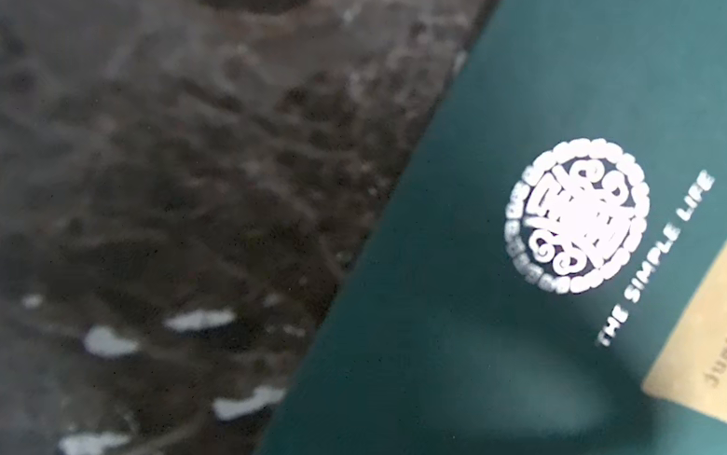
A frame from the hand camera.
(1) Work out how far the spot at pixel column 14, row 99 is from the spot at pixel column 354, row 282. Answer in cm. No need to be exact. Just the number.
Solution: 4
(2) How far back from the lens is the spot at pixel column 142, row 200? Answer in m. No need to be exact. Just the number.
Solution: 0.08
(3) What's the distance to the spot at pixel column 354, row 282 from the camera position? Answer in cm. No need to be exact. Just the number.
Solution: 8
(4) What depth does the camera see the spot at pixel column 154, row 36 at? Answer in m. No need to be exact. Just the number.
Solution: 0.07
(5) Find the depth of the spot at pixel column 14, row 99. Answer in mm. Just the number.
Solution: 73
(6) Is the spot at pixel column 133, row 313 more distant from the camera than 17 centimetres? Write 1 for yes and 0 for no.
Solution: 0
